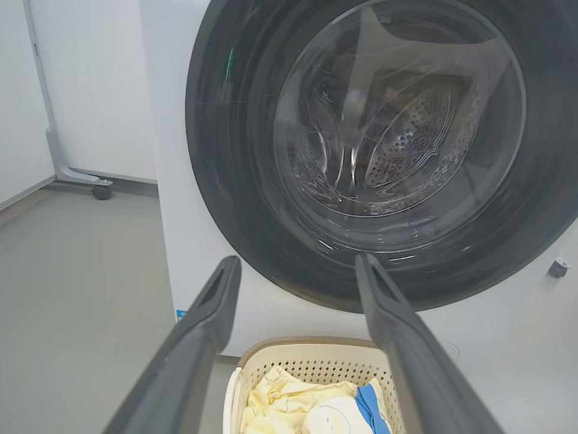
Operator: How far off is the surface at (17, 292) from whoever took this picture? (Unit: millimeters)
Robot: About 627 millimeters.
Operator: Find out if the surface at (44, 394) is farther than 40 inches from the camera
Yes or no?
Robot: No.
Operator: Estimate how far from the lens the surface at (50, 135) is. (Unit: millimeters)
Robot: About 931 millimeters.
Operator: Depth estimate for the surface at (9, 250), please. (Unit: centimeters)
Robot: About 72.8 centimeters.
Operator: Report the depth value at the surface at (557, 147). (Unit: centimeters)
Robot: About 27.5 centimeters.
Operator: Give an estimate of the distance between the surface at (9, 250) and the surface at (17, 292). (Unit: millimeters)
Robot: About 172 millimeters.
